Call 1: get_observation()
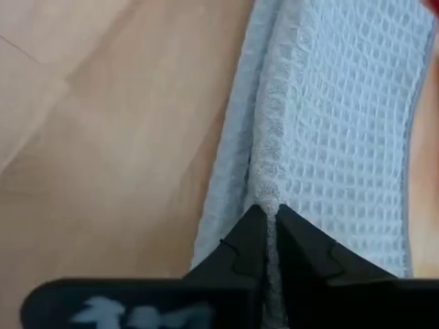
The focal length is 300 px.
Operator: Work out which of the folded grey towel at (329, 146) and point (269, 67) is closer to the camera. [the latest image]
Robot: point (269, 67)
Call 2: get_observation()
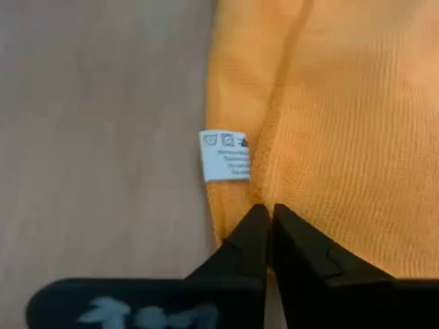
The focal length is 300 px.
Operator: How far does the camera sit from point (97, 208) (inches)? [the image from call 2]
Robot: 3.9 in
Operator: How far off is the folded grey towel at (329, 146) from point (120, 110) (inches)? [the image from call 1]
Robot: 4.1 in
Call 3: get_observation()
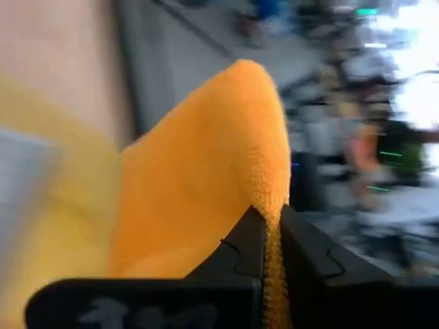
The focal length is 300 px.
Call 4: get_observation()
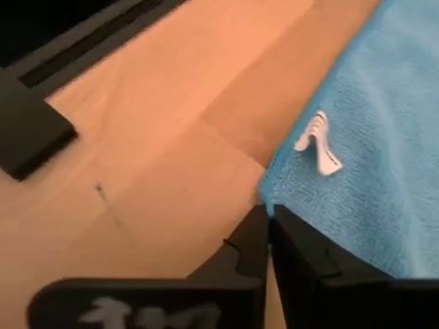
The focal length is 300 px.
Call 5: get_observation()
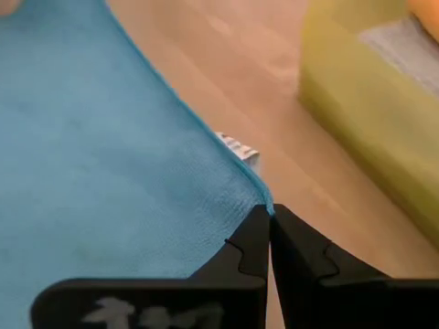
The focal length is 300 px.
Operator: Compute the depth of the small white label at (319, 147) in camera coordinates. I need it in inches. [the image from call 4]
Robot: 4.8 in
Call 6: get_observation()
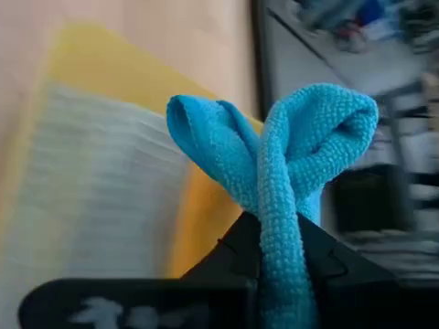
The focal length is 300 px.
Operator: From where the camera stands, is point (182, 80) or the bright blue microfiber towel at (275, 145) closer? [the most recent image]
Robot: the bright blue microfiber towel at (275, 145)
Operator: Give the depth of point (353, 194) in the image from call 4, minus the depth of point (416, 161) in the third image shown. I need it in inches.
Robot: -86.6 in
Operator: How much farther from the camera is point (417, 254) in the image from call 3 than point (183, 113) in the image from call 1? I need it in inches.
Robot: 81.4 in
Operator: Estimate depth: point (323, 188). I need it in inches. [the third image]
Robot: 86.6 in
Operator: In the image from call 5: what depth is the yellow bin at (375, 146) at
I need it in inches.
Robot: 6.4 in
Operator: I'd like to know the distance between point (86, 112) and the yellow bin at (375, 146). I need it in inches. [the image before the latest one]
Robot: 7.1 in
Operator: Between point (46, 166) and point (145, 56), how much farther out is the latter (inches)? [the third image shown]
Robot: 6.4 in
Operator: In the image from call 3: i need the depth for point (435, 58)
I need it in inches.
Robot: 101.6 in
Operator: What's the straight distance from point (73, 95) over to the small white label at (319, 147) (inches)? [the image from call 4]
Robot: 3.9 in
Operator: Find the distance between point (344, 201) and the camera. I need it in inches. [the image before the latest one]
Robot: 6.5 in
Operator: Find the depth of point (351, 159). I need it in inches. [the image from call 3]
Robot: 95.3 in
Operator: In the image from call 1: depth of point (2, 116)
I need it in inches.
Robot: 3.4 in
